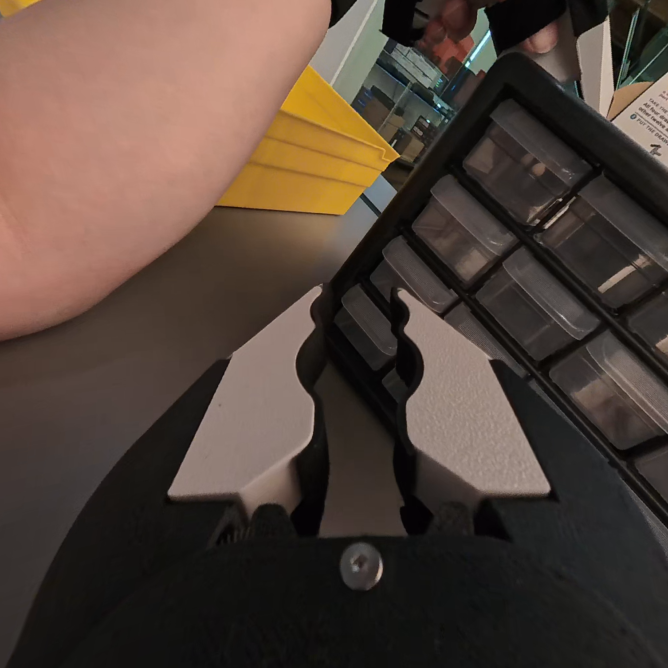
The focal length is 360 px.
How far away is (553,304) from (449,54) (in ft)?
13.980

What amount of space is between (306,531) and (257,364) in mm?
126

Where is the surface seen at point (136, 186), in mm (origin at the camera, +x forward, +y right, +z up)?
(154, -81, 62)

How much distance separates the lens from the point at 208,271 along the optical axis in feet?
0.879

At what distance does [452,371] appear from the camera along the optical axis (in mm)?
88

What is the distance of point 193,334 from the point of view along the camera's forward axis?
227mm

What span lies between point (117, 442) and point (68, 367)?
44mm

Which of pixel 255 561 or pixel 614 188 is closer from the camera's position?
pixel 255 561

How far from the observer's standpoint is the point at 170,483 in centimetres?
7.0

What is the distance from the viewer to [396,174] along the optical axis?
13.145ft

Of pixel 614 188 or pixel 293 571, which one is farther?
pixel 614 188

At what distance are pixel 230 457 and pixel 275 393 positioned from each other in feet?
0.058

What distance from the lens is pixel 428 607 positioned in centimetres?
4.7

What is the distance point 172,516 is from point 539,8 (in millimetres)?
262

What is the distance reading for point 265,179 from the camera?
12.85 inches

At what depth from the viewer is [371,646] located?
4.5 centimetres

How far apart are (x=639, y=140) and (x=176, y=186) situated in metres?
0.520

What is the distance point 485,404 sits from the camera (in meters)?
0.079

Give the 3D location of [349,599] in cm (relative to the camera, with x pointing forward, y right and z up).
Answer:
(4.9, 0.2, -3.5)

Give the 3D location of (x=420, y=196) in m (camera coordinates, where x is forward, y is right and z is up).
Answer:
(0.204, 0.052, 0.082)
